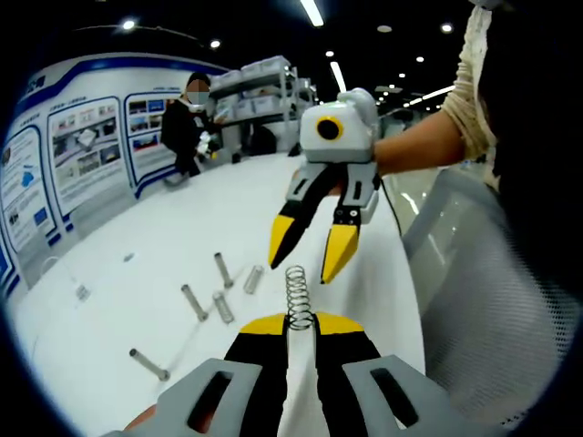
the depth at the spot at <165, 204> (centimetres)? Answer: 70.3
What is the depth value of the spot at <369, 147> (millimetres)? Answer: 174
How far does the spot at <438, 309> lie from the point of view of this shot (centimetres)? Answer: 18.6
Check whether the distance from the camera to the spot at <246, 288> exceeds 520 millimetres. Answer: no
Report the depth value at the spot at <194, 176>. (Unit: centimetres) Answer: 127.1
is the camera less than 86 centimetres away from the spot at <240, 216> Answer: yes
